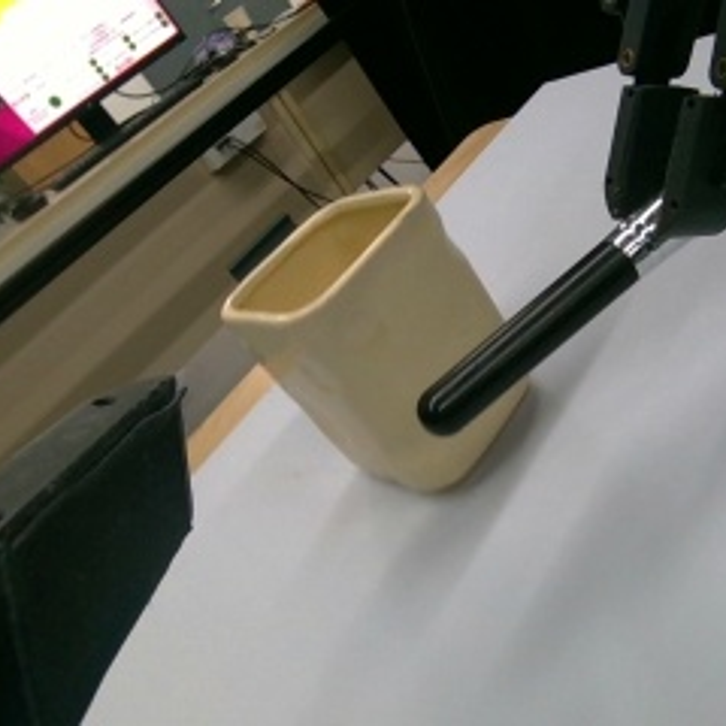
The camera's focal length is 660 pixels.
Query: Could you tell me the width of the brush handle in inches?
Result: 0.6 inches
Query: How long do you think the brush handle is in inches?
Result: 3.1 inches
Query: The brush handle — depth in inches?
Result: 7.7 inches
